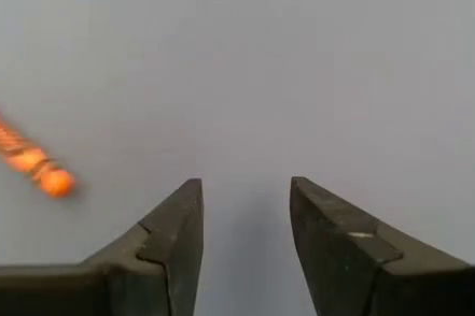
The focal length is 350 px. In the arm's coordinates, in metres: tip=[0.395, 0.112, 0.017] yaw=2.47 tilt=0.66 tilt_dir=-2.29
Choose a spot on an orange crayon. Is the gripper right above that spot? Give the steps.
Orange crayon: pixel (25, 157)
Where the gripper would land: (240, 208)
Error right in the picture ≈ -0.074 m
Error up in the picture ≈ 0.016 m
Picture right, in the arm's axes = (cos(yaw), sin(yaw)) = (cos(2.47), sin(2.47)) = (-0.783, 0.622)
Picture up, in the arm's axes = (-sin(yaw), cos(yaw)) = (-0.622, -0.783)
Move = error right × picture right + error up × picture up = -0.074 × (-0.783, 0.622) + 0.016 × (-0.622, -0.783) = (0.048, -0.059) m
New position = tip + move = (0.395, 0.112) + (0.048, -0.059) = (0.443, 0.053) m
Length of the move = √(0.048² + (-0.059)²) = 0.076 m
Lined up (within 0.02 m)? 0.076 ≥ 0.02, so no
